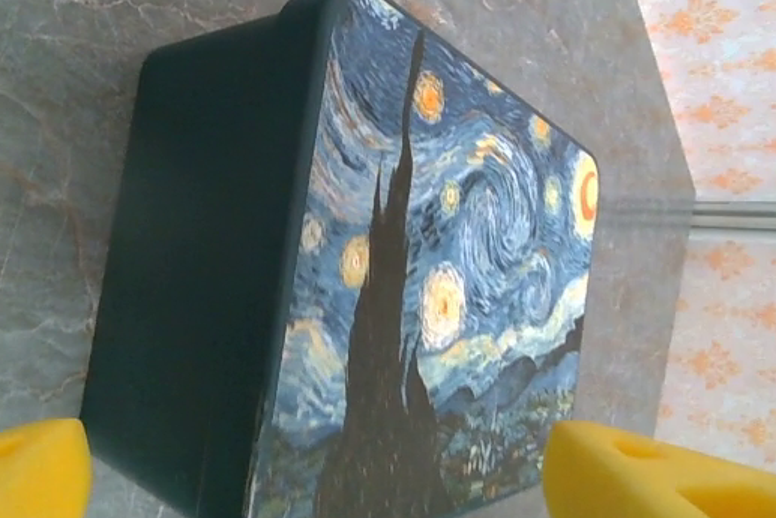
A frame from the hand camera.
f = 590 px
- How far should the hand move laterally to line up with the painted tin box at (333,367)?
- right 4 mm
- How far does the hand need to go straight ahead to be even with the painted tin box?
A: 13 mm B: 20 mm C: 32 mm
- C
